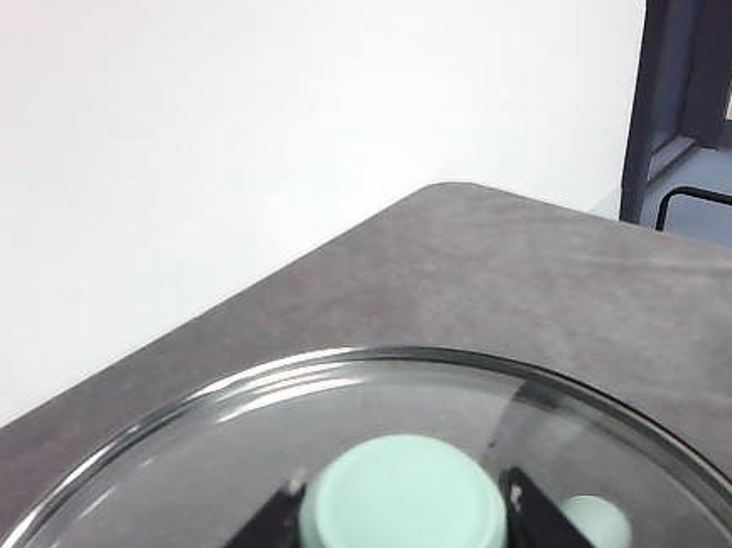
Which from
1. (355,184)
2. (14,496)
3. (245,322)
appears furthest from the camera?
(355,184)

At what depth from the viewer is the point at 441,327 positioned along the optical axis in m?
0.642

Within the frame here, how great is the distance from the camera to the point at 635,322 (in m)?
0.640

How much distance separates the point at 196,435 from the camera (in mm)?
174

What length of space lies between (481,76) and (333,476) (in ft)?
2.862

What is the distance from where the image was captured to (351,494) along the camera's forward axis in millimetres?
107

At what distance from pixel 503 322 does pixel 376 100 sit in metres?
0.279

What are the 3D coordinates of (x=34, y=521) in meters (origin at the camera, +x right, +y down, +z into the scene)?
(-0.066, 0.050, 0.155)

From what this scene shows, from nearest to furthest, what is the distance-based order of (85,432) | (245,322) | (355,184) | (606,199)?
(85,432) → (245,322) → (355,184) → (606,199)

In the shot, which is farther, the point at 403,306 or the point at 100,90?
the point at 403,306

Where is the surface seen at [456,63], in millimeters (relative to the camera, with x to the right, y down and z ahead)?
(102, -238, 877)

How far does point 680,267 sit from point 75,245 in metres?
0.530

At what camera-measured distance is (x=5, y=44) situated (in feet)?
1.596

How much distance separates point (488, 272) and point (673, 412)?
0.235 metres

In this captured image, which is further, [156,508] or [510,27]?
[510,27]

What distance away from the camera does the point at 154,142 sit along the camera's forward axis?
59.0 centimetres

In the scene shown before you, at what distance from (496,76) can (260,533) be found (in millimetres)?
920

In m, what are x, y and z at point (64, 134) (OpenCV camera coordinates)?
(-0.201, -0.093, 0.533)

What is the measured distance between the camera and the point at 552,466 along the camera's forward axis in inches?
6.37

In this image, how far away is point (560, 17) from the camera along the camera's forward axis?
3.420 ft

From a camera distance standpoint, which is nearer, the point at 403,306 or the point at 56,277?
the point at 56,277

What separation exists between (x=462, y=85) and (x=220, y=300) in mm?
402

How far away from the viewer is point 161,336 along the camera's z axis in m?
0.648
